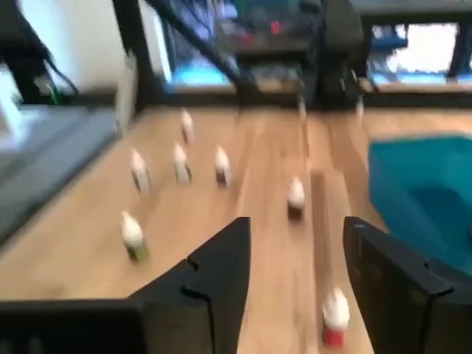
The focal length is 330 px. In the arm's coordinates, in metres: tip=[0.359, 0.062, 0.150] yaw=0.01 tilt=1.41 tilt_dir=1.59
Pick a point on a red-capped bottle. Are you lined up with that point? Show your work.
Red-capped bottle: pixel (333, 319)
Where the gripper would land if lowered vertically: below the image
Gap right in the image ≈ 0.027 m
Gap up in the image ≈ 0.060 m
Image right, in the arm's axes = (cos(yaw), sin(yaw)) = (cos(0.01), sin(0.01)) = (1.000, 0.010)
Image up, in the arm's axes = (-sin(yaw), cos(yaw)) = (-0.010, 1.000)
Move = gap right × image right + gap up × image up = 0.027 × (1.000, 0.010) + 0.060 × (-0.010, 1.000) = (0.026, 0.060) m
Target = tip + move = (0.359, 0.062) + (0.026, 0.060) = (0.385, 0.122) m
Length of the move = √(0.026² + 0.060²) = 0.065 m
Lined up (within 0.02 m)? 0.065 ≥ 0.02, so no
